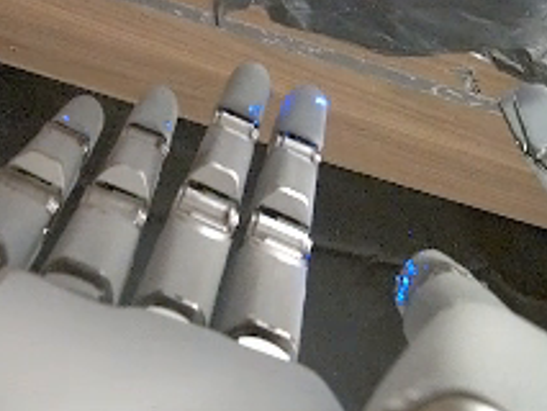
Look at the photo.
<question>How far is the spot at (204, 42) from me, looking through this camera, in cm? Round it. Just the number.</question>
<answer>36</answer>
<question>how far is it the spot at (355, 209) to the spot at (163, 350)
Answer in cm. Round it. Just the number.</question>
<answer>55</answer>
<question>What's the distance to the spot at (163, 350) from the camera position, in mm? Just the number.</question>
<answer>69</answer>
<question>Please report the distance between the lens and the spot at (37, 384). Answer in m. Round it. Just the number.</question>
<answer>0.06</answer>
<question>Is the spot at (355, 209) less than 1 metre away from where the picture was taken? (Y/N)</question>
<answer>Y.</answer>
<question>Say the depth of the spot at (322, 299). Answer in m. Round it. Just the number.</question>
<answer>0.60</answer>
